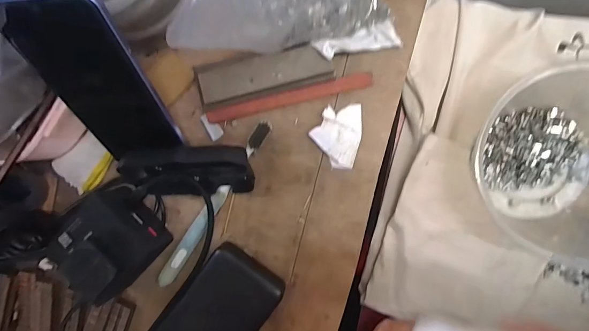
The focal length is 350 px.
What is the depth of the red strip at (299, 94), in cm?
29.7
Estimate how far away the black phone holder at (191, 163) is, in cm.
29.6
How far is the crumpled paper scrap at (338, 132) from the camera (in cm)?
30.1
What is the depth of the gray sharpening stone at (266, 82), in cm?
29.5
